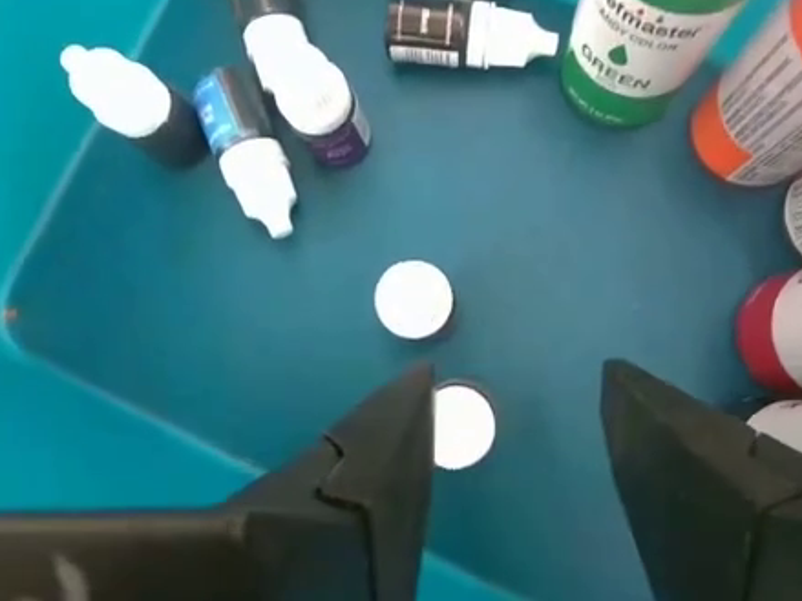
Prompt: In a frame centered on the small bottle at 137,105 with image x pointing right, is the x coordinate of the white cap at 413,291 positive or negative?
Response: positive

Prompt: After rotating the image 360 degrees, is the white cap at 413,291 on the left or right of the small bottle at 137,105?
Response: right

